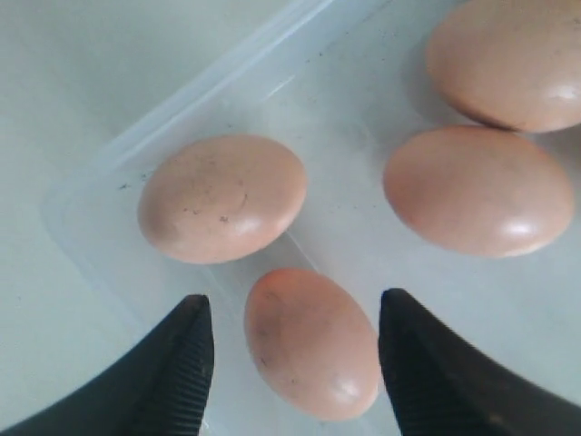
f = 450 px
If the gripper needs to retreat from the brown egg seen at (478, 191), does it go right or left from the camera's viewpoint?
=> left
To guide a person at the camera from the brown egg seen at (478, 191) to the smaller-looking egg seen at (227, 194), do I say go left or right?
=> left
